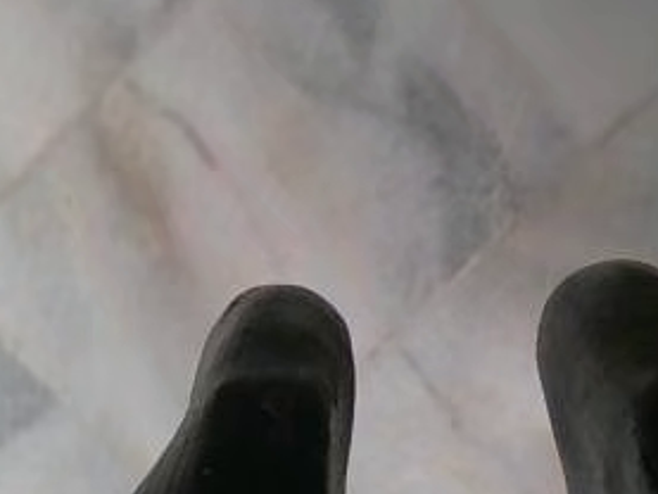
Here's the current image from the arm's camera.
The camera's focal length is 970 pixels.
From where this photo was taken, how far away is pixel (x=29, y=5)?
731 millimeters
Has pixel (x=181, y=281) got more than 2000 millimeters of space between it and the camera? Write 1 for yes and 0 for no.
0
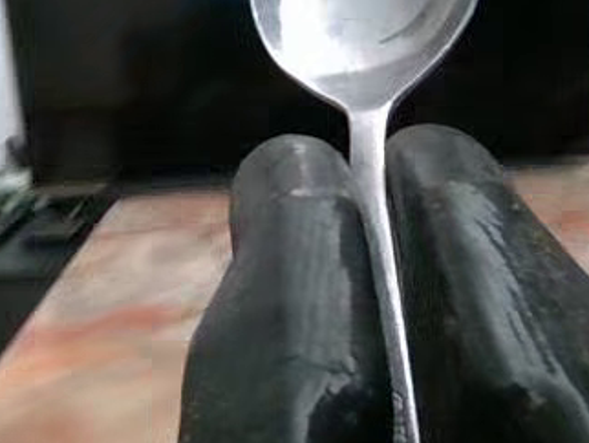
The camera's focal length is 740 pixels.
From where this photo was taken, how far away is pixel (x=450, y=15)?
119 millimeters
Has pixel (x=447, y=0) got more than 50 millimeters of space between it and the camera? Write 1 for yes and 0 for no.
1
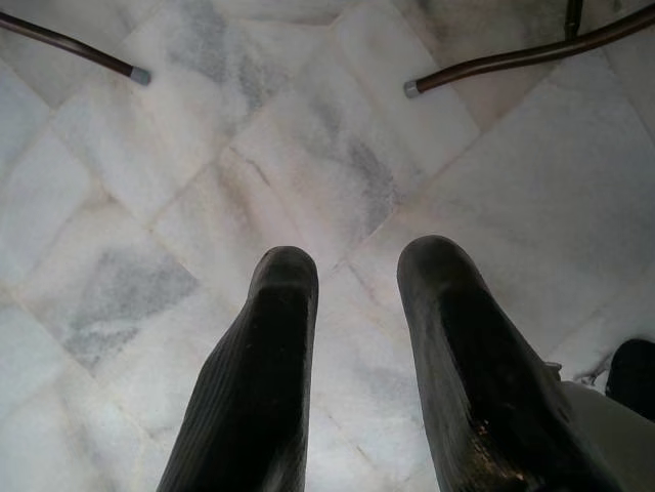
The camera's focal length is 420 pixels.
From where this photo was taken, how far away is pixel (x=346, y=448)?
668 millimeters
Has pixel (x=349, y=442) got more than 300 millimeters of space between it and the camera? Write 1 for yes and 0 for no.
1
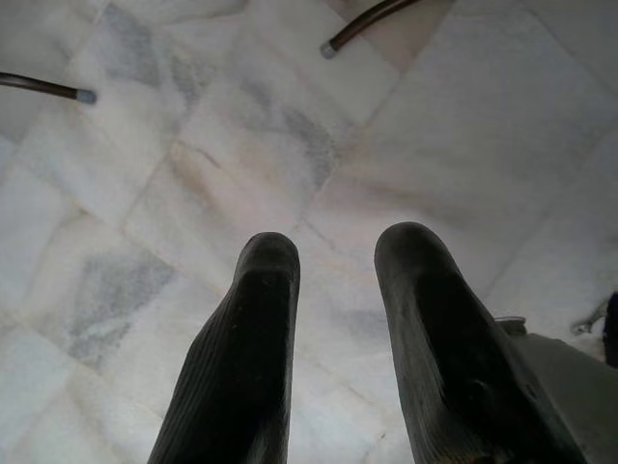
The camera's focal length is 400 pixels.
From where this photo was taken, how far away is pixel (x=262, y=143)?
693 millimeters
Has pixel (x=56, y=78) got more than 1700 millimeters of space between it and the camera? Write 1 for yes and 0 for no.
0
